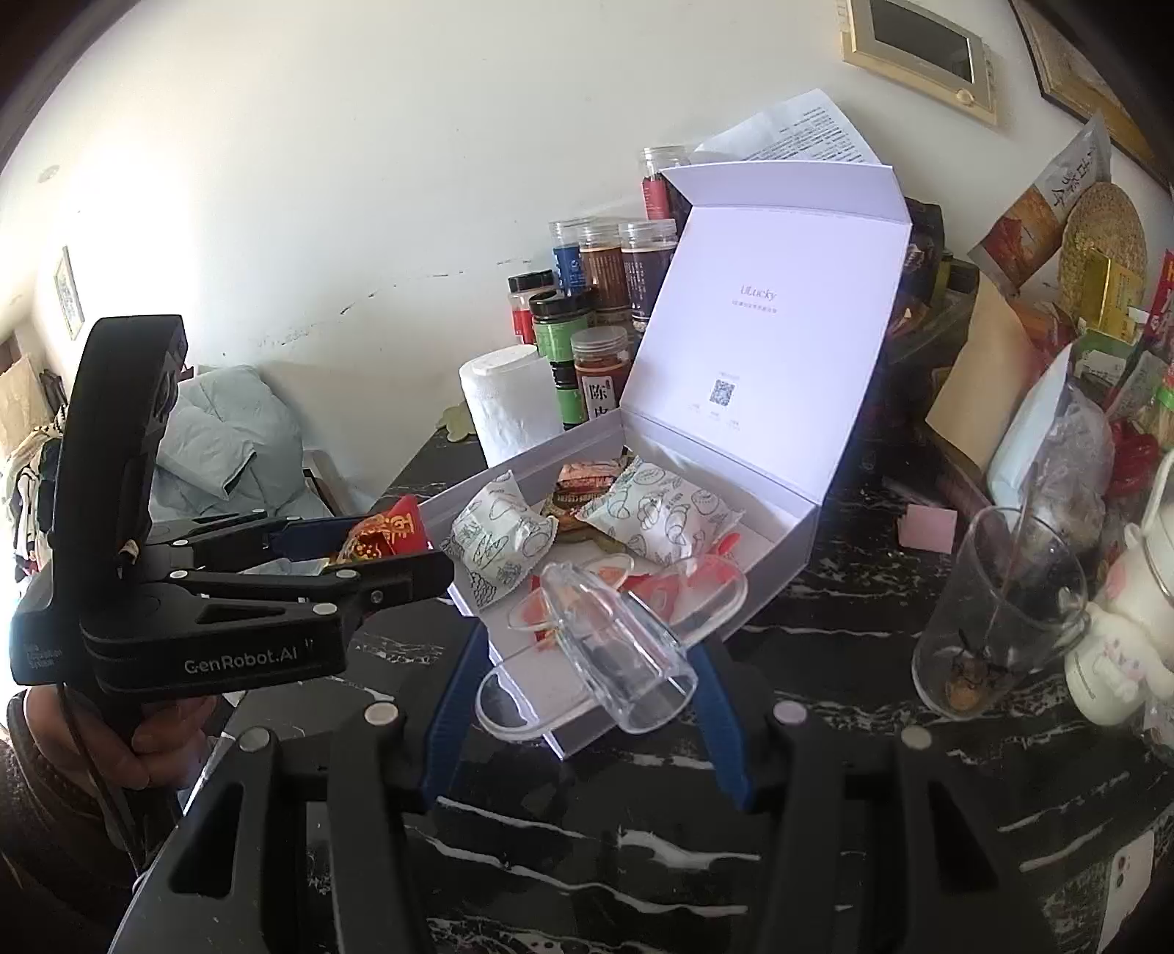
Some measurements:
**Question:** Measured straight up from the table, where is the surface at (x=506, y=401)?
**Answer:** 9.9cm

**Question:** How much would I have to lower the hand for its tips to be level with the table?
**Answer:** 14.6cm

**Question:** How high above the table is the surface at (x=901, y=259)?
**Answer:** 21.6cm

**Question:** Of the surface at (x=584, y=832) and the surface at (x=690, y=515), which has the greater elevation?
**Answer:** The surface at (x=690, y=515)

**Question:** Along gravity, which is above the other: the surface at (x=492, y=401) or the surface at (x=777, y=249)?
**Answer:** The surface at (x=777, y=249)

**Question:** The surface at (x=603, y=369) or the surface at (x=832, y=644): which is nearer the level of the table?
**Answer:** The surface at (x=832, y=644)

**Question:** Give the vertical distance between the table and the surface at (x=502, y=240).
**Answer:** 22.2cm

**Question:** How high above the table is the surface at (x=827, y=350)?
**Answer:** 14.4cm

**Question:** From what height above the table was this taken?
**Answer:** 25.5cm

